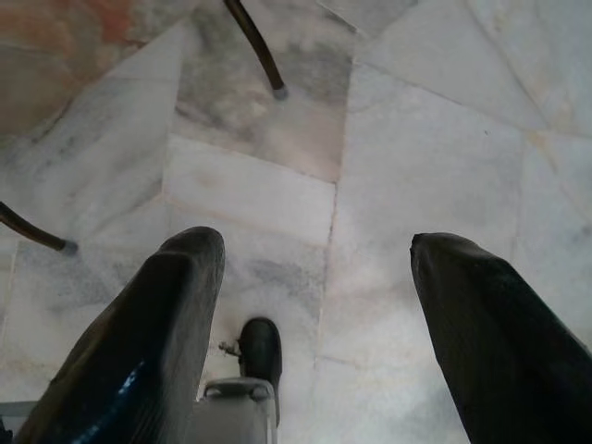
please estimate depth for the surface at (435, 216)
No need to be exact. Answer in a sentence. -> I'd say 0.67 meters.
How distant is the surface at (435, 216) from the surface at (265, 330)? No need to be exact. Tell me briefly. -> Estimated: 0.36 meters.
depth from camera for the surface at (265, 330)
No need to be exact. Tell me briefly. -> About 0.63 meters from the camera.
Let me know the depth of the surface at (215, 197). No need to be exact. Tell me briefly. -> Around 0.68 meters.
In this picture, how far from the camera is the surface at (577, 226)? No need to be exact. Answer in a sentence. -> I'd say 0.68 meters.
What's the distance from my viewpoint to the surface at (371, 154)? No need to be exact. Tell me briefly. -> Depth: 0.68 meters.
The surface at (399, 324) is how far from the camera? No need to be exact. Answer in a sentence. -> It's about 0.65 meters away.
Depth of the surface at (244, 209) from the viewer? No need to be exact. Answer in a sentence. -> I'd say 0.67 meters.
